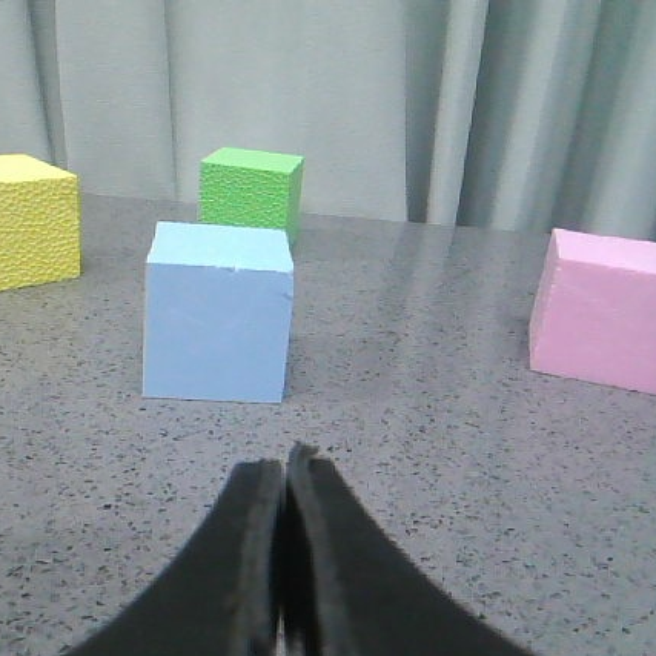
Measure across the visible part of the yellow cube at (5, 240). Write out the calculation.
Actual size ≈ 7.7 cm
Opposite edges: (0, 156), (8, 288)
Size in pixels = √((8 - 0)² + (288 - 156)²) = 132 px
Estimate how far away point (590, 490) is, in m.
0.282
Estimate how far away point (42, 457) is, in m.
0.270
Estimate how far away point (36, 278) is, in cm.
42.3
